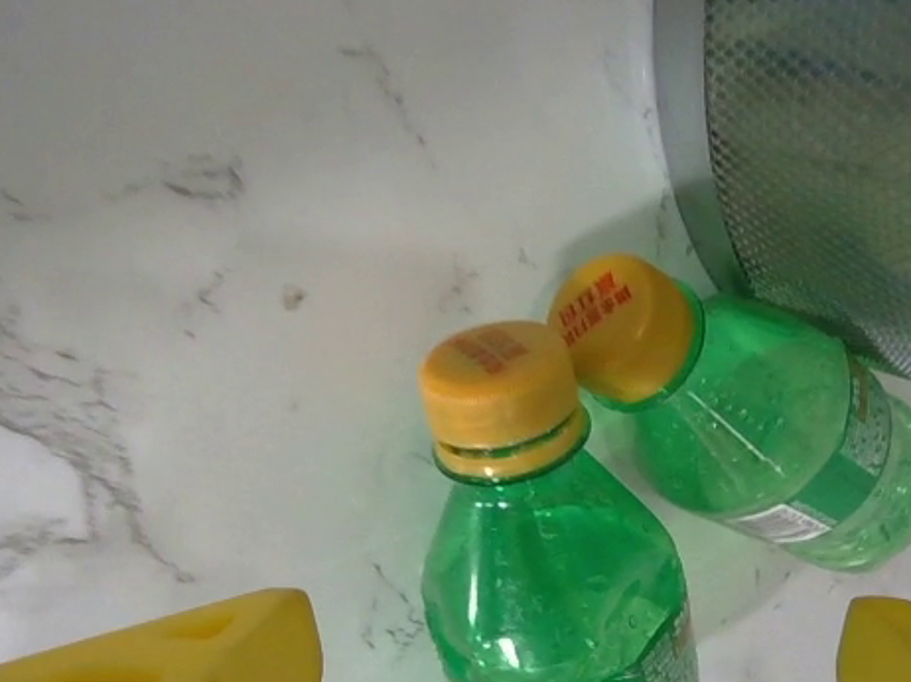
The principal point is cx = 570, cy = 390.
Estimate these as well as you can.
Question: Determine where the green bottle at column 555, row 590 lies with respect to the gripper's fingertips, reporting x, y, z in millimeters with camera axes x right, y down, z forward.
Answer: (-4, 10, 59)

